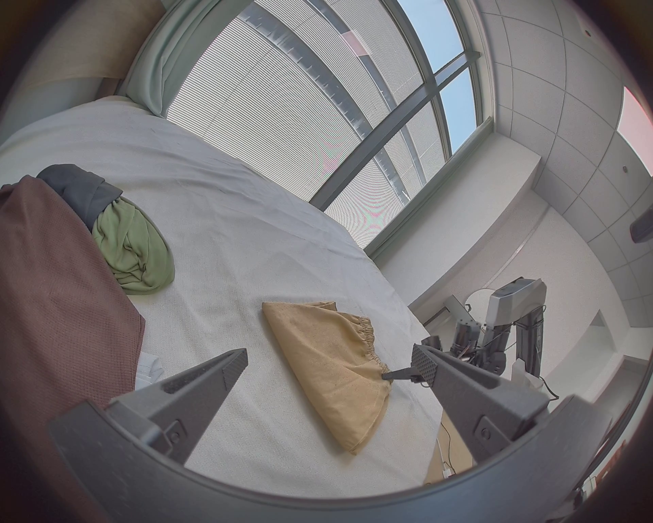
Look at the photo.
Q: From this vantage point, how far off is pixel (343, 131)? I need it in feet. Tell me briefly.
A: 4.0 ft or so.
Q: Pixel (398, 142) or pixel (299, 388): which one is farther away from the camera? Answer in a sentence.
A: That's pixel (398, 142).
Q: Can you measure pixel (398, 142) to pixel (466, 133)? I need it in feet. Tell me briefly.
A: Straight line: 4.6 ft.
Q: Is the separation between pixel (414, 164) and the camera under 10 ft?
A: Yes
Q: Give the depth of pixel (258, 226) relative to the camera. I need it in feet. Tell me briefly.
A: Looks like 1.5 ft.
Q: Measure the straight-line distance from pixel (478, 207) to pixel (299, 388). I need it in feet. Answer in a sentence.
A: It's about 8.1 ft.
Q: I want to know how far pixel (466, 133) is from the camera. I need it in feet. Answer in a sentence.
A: That's 5.4 ft.
